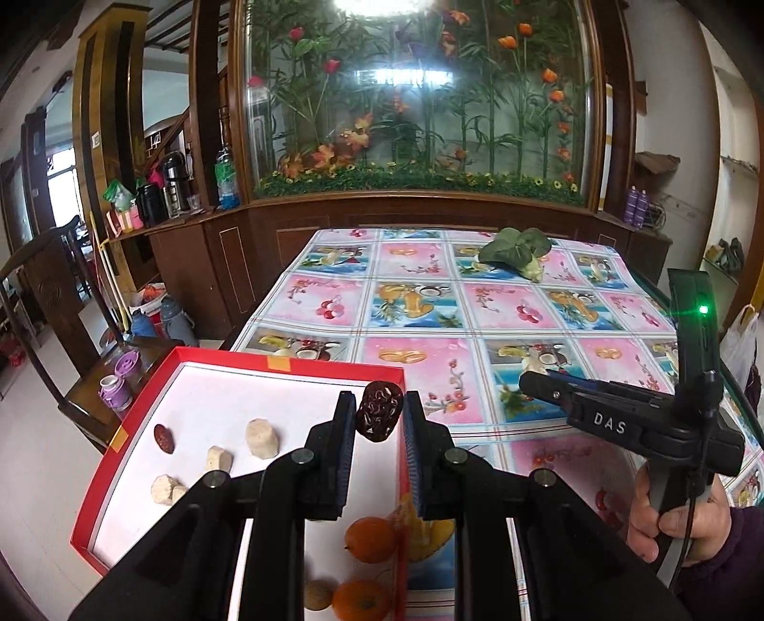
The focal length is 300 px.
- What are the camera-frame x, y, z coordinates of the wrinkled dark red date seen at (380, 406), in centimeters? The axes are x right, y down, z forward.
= [0.1, 3.2, 11.0]
